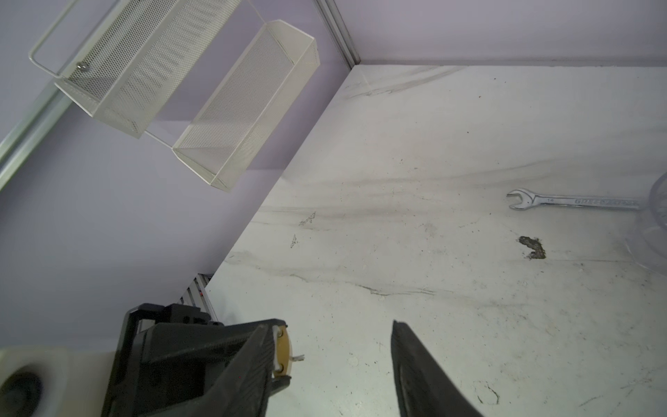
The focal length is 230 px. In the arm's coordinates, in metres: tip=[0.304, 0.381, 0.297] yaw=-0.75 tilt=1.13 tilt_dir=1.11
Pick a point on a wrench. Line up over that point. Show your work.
Wrench: pixel (531, 198)
Where the gripper would land: (443, 355)
Offset right in the picture: about 0.153 m
Offset up in the picture: about 0.160 m
Picture right, in the arm's axes = (cos(yaw), sin(yaw)) = (cos(-0.75), sin(-0.75)) = (0.732, -0.682)
Picture up, in the arm's axes = (-sin(yaw), cos(yaw)) = (0.682, 0.732)
Move = offset right * picture right + offset up * picture up = 0.153 * (0.732, -0.682) + 0.160 * (0.682, 0.732) = (0.221, 0.013) m
Goal = tip + move = (0.304, 0.381) + (0.221, 0.013) = (0.525, 0.394) m
Distance to move = sqrt(0.221^2 + 0.013^2) = 0.221 m
Lined up before the move (within 0.02 m)? 0.221 >= 0.02, so no
